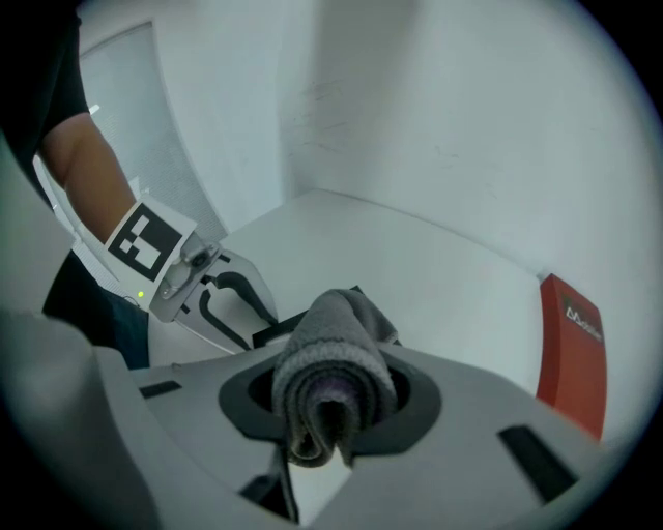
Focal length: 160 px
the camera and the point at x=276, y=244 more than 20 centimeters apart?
Yes.
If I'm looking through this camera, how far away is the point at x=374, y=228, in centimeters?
31.7
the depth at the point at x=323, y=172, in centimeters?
45.4
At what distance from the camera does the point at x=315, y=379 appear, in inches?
2.0
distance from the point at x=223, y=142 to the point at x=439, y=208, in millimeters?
1279
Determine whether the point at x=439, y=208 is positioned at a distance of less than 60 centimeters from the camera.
Yes.
